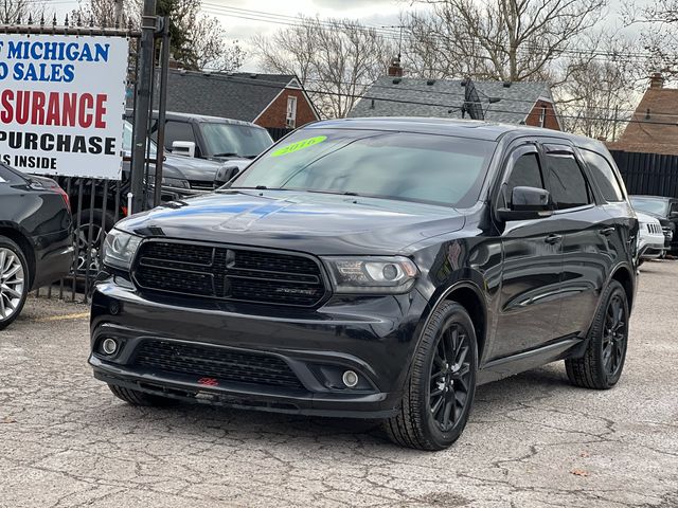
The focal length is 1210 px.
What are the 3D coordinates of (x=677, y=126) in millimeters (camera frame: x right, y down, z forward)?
(17746, -6693, 63562)

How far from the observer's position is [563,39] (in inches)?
2251

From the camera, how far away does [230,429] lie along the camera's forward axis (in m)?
6.44

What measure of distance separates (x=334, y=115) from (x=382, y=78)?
12.6 metres

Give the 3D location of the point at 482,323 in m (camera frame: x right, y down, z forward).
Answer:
(0.78, 0.38, 6.59)

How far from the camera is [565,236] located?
25.3 feet

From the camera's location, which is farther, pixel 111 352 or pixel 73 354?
pixel 73 354

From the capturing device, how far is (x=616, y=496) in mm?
5590

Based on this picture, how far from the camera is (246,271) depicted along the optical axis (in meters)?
5.86

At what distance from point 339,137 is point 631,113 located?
209 ft

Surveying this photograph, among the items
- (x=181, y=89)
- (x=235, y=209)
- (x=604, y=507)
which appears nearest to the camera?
(x=604, y=507)

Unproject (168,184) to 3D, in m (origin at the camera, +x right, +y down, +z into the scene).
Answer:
(-2.06, -0.84, 14.66)

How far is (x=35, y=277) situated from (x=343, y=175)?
151 inches

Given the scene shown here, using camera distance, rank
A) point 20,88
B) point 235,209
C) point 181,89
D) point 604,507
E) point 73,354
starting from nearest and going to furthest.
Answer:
point 604,507
point 235,209
point 73,354
point 20,88
point 181,89

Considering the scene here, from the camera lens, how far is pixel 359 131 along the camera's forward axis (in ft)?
25.0

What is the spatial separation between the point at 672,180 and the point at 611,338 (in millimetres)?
30599

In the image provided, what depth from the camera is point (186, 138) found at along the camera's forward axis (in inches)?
669

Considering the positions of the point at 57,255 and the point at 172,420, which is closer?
the point at 172,420

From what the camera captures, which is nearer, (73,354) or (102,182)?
(73,354)

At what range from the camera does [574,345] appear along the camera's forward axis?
8.12 m

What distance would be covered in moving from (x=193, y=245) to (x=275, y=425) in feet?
3.98

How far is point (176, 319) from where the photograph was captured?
589 centimetres

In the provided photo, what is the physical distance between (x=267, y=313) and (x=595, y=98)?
6671 centimetres
